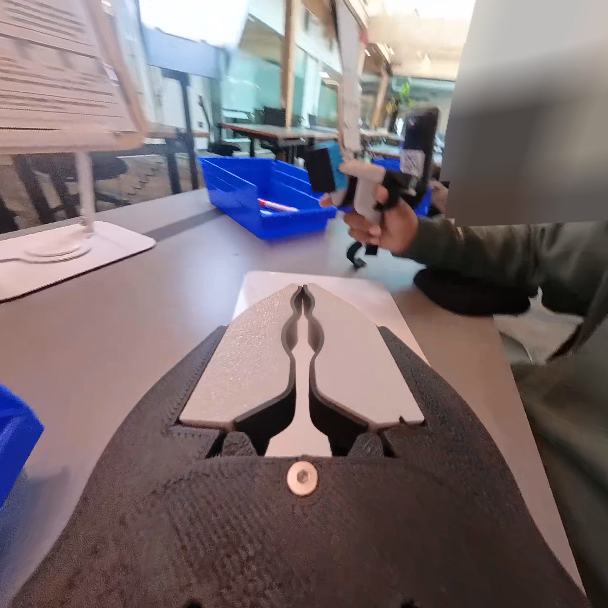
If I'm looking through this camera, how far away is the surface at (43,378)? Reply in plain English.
From the lens, the surface at (43,378) is about 22.3 centimetres away.
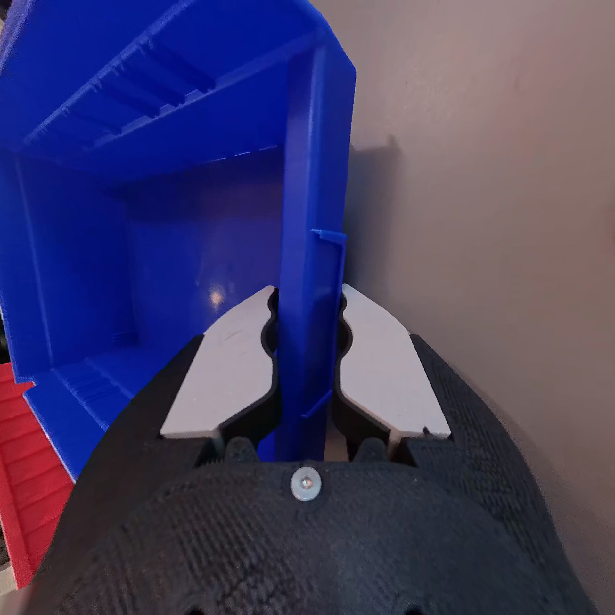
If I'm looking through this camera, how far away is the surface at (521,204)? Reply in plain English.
From the lens, the surface at (521,204) is about 9.7 centimetres away.
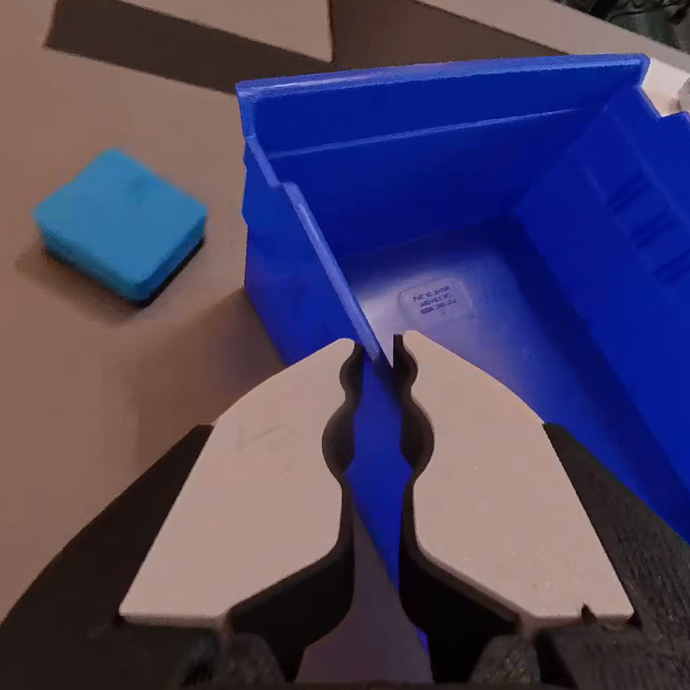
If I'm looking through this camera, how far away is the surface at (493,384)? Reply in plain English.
From the lens, the surface at (493,384) is about 10.5 centimetres away.
